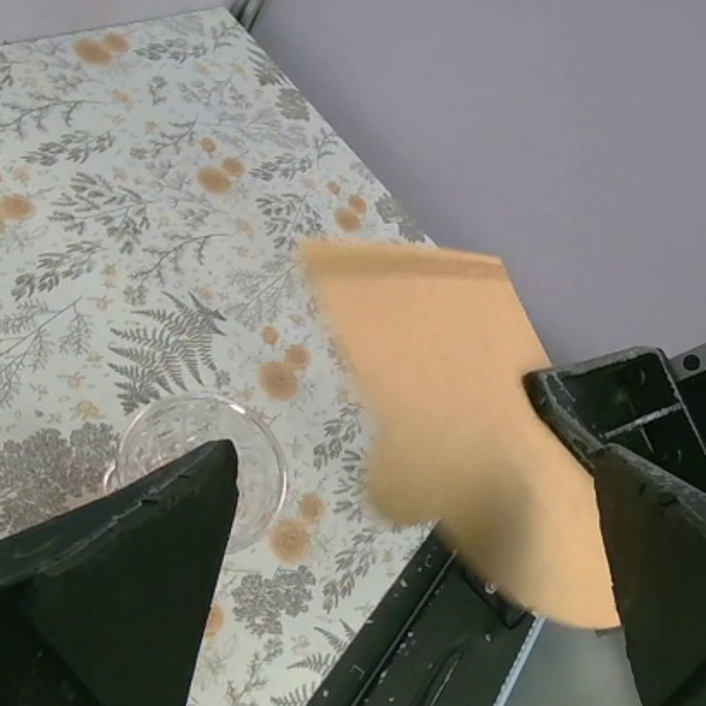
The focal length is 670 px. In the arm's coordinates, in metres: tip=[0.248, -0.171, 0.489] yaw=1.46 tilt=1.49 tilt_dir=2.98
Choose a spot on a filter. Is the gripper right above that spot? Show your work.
Filter: pixel (452, 415)
Going straight down, the gripper lands at: (410, 454)
Error right in the picture ≈ 0.006 m
Error up in the picture ≈ 0.009 m
Picture right, in the arm's axes = (cos(yaw), sin(yaw)) = (cos(1.46), sin(1.46)) = (0.111, 0.994)
Picture up, in the arm's axes = (-sin(yaw), cos(yaw)) = (-0.994, 0.111)
Move = error right × picture right + error up × picture up = 0.006 × (0.111, 0.994) + 0.009 × (-0.994, 0.111) = (-0.008, 0.007) m
Goal = tip + move = (0.248, -0.171) + (-0.008, 0.007) = (0.240, -0.164) m
Length of the move = √((-0.008)² + 0.007²) = 0.011 m
Lined up (within 0.02 m)? 0.011 < 0.02, so yes
